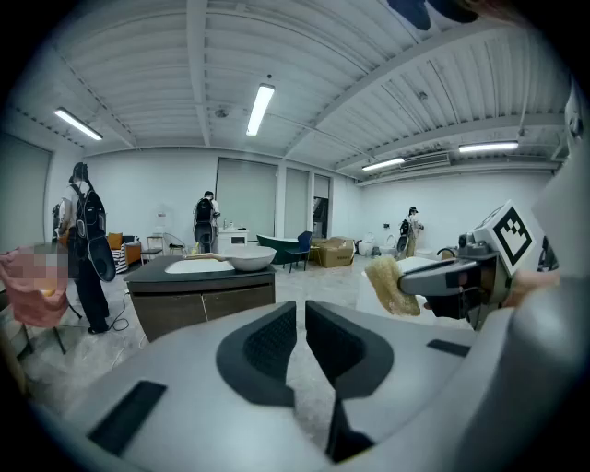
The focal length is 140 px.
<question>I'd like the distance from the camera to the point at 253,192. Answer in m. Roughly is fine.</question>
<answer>Roughly 3.5 m from the viewpoint.</answer>
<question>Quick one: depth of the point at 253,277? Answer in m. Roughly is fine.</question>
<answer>The point at 253,277 sits about 0.7 m away.</answer>
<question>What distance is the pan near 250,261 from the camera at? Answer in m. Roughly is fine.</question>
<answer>Roughly 0.7 m from the viewpoint.</answer>
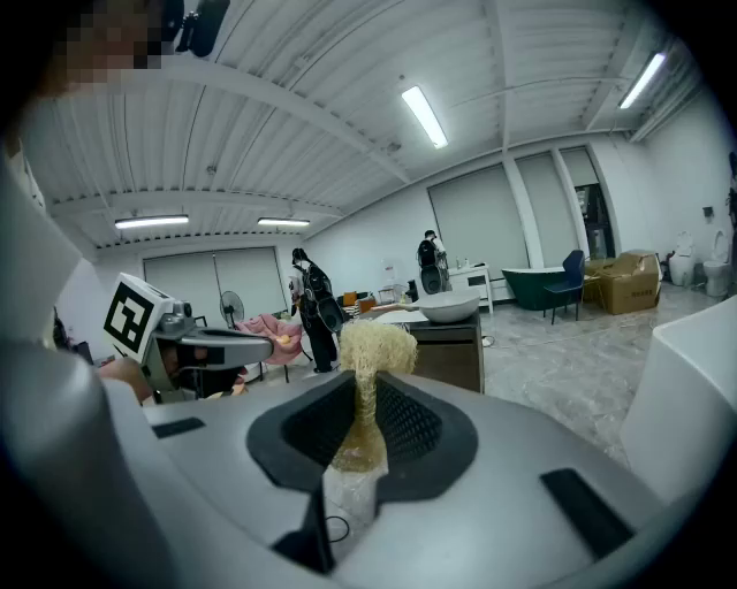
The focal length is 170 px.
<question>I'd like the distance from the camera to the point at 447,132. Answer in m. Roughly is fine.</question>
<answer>Roughly 2.0 m from the viewpoint.</answer>
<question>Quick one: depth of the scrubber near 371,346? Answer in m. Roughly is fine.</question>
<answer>The scrubber near 371,346 sits about 0.1 m away.</answer>
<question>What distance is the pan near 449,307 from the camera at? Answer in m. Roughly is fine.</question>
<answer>Roughly 0.6 m from the viewpoint.</answer>
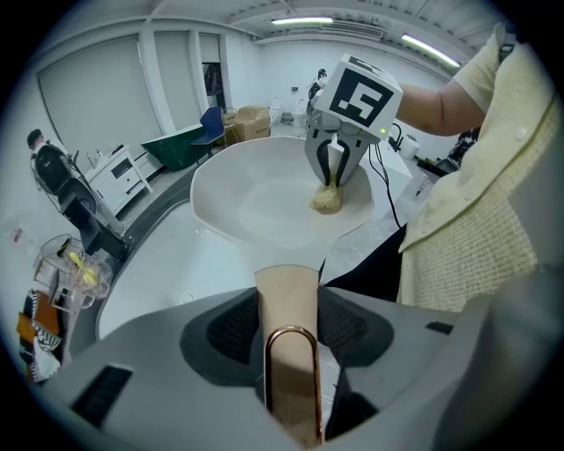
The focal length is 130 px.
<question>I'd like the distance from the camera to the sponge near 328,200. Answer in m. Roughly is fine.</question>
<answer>Roughly 0.2 m from the viewpoint.</answer>
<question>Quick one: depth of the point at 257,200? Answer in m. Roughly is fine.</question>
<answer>The point at 257,200 sits about 0.3 m away.</answer>
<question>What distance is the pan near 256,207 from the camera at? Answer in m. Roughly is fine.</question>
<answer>Roughly 0.3 m from the viewpoint.</answer>
